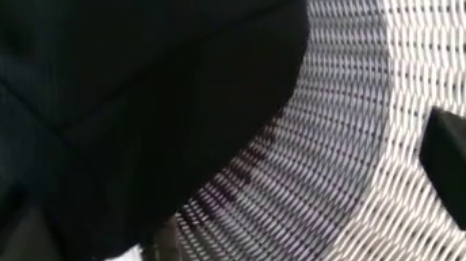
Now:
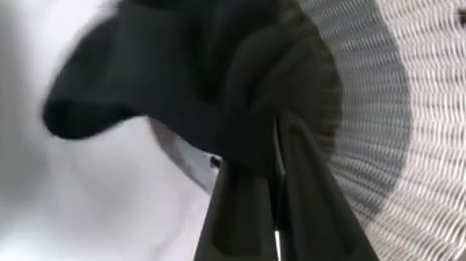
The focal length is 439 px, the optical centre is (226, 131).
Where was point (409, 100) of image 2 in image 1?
[388, 101]
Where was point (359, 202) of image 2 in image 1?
[302, 227]
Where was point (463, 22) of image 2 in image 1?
out of view
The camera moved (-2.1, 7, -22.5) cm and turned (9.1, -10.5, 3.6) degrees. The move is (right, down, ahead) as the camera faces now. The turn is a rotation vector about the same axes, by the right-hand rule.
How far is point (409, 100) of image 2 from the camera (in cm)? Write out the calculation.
Match in image 1: (388, 101)
Lens distortion: small
Corrected for the turn = (388, 101) rotated by (-9.1, 10.5, -3.6) degrees = (487, 158)
Parallax in x = 487 - 409 = 78 px
Pixels from centre = 487 - 226 = 261 px
Depth = (focal length × move right - pixels from centre × move ahead) / parallax = (439 × (-2.1) - 261 × (-22.5)) / 78 = (-921.9 - (-5872.5)) / 78 = 4950.6 / 78 = 63.5 cm
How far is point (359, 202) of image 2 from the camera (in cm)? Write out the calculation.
Match in image 1: (302, 227)
Lens distortion: small
Corrected for the turn = (302, 227) rotated by (-9.1, 10.5, -3.6) degrees = (404, 303)
Parallax in y = 303 - 202 = 101 px
Pixels from centre = 303 - 131 = 172 px
Depth = (focal length × move down - pixels from centre × move ahead) / parallax = (439 × 7 - 172 × (-22.5)) / 101 = (3073 - (-3870)) / 101 = 6943 / 101 = 68.7 cm
